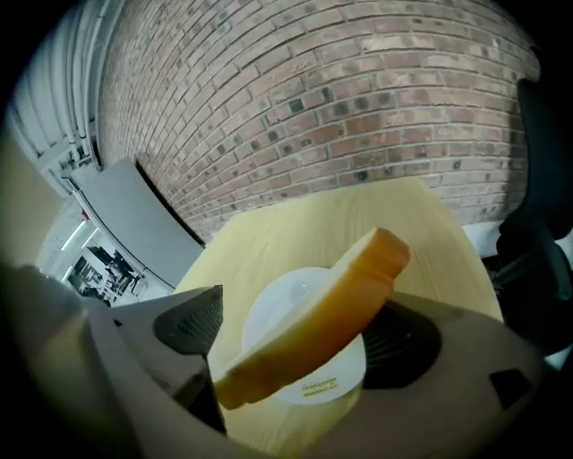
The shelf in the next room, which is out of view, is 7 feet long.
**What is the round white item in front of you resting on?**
The pale wooden table

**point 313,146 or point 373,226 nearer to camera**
point 373,226

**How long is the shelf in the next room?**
7 feet

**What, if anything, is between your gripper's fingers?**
A long, curved piece of what looks like bread, with an orange-brown outer side and a pale inner side.

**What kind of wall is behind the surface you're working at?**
It is a brick wall with reddish-brown bricks and pale mortar.

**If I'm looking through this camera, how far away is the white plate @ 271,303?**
18.1 centimeters

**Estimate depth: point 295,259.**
23.9 centimeters

